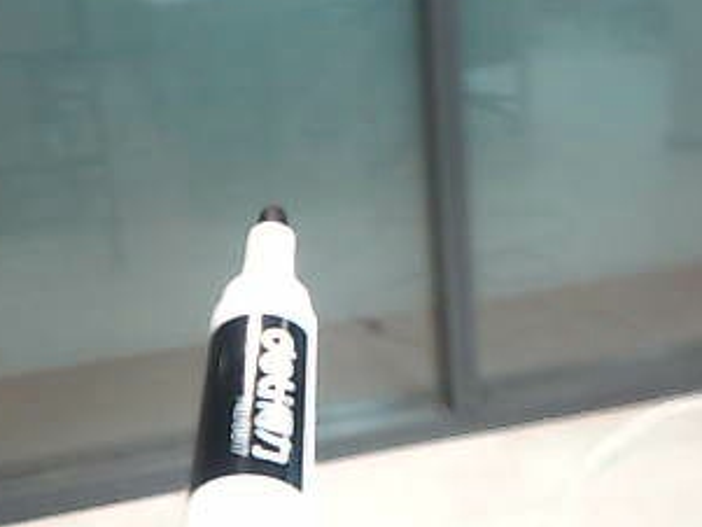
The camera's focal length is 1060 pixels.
(1) If you measured from the camera, would the pen at [246, 523] or the spot at pixel [124, 383] be closer? Answer in a sentence.
Solution: The closer one is the pen at [246, 523].
(2) What is the distance between the camera and the spot at pixel [138, 19]? Answer in a sentence.
Solution: Its depth is about 1.69 meters.
(3) What's the depth of the spot at pixel [665, 294] in this frame? Answer in a sentence.
Solution: I'd say 2.04 meters.
(4) Estimate depth: the spot at pixel [553, 241]. Tell me briefly.
Solution: Roughly 1.96 meters from the viewpoint.
(5) Quick one: depth of the spot at pixel [355, 75]? Answer in a sentence.
Solution: The spot at pixel [355, 75] sits about 1.80 meters away.
(6) Camera distance of the spot at pixel [45, 285]? Tell me briefly.
Solution: About 1.78 meters.
